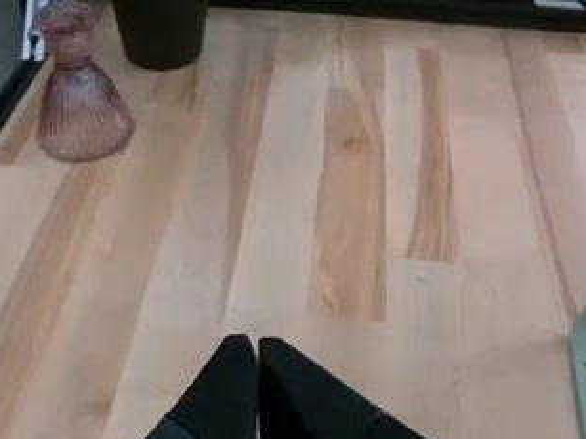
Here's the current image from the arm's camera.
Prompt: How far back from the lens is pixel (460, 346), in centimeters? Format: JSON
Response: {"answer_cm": 33.7}

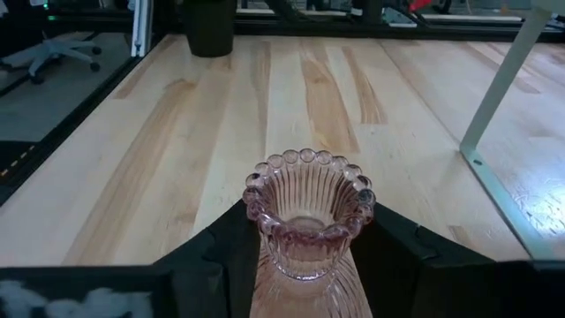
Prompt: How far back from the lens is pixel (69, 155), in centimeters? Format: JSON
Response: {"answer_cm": 25.0}

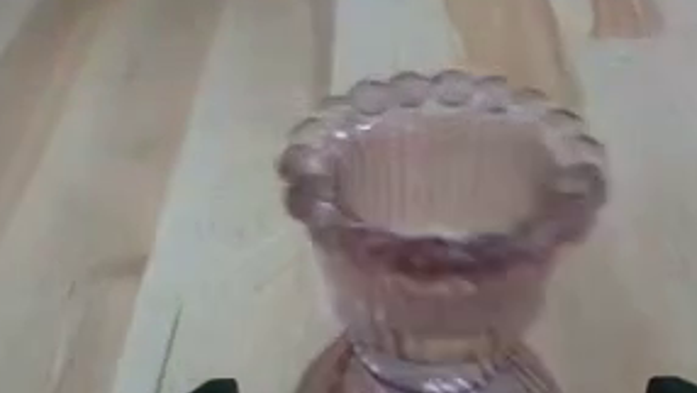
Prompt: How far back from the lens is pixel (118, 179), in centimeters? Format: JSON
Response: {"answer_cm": 24.7}

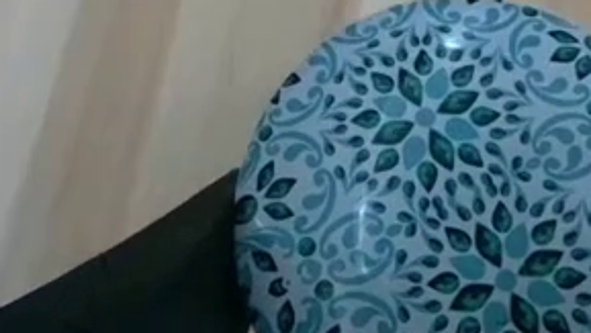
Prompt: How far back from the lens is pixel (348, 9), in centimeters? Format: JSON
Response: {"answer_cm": 15.6}

